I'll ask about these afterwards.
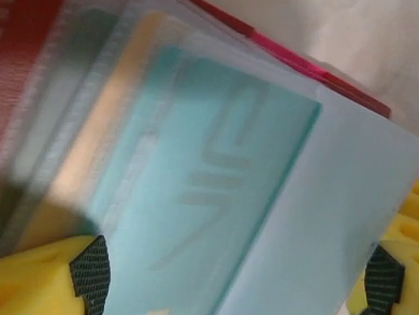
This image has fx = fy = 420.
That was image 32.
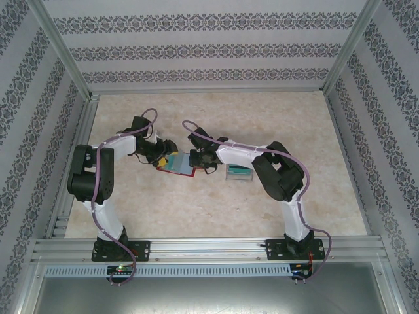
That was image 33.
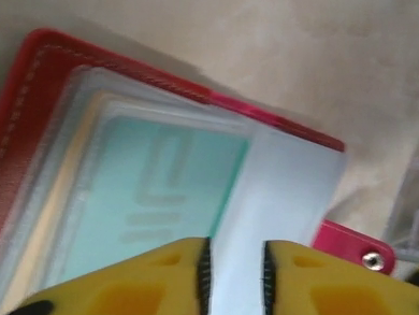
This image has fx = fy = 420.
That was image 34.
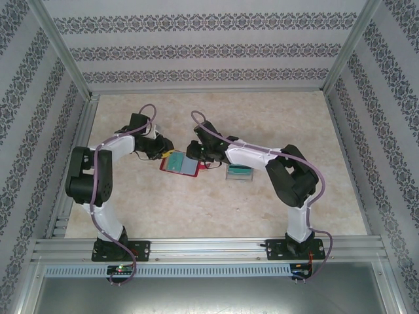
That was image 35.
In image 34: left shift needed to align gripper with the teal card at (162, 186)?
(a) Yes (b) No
a
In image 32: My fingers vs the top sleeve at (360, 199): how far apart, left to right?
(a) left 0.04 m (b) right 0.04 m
b
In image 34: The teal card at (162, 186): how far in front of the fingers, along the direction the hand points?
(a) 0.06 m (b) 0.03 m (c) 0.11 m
b
